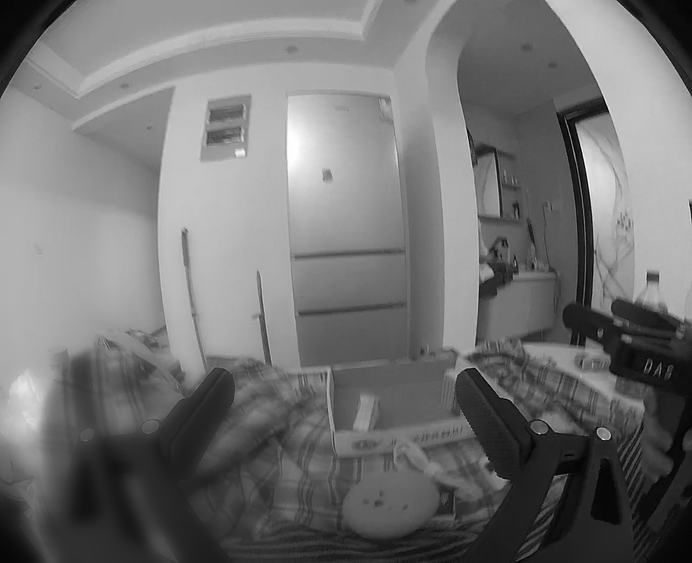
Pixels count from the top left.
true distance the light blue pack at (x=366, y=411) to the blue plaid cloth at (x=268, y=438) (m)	0.13
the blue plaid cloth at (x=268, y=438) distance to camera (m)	0.28
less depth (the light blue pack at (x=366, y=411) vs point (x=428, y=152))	light blue pack at (x=366, y=411)
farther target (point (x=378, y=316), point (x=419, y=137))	point (x=419, y=137)
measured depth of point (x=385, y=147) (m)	1.13
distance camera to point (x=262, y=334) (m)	1.32
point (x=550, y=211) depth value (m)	1.63
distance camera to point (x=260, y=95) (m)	1.42
